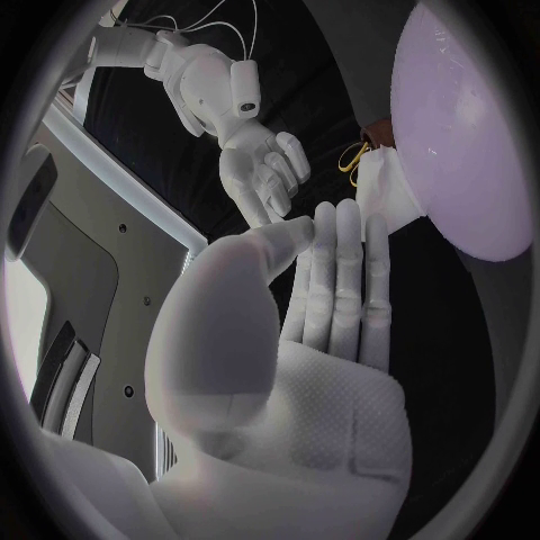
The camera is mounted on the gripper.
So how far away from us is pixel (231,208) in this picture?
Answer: Around 139.9 cm
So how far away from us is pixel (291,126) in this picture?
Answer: Around 84.5 cm
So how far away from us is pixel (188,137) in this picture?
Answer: Around 88.1 cm
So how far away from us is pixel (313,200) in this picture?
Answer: Around 83.9 cm
